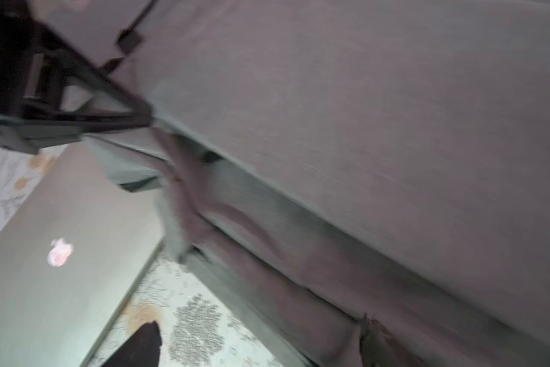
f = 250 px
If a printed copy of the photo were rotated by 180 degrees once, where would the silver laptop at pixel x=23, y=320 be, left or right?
right
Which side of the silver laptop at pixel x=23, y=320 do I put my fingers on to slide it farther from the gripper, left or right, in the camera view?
right
